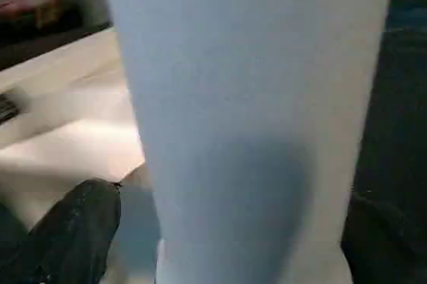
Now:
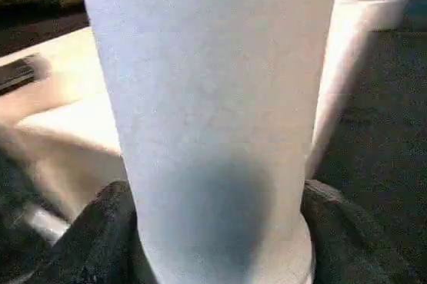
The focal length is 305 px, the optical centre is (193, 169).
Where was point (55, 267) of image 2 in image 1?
on the gripper
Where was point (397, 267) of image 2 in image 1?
on the gripper
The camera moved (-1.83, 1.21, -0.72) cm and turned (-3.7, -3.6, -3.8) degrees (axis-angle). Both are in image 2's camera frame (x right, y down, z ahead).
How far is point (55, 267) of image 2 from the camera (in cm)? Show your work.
Match in image 1: it moves with the camera, so can't triangulate
Depth by eye ≈ 6.2 cm
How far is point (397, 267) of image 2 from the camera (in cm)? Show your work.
Match in image 1: it moves with the camera, so can't triangulate
Depth by eye ≈ 6.0 cm
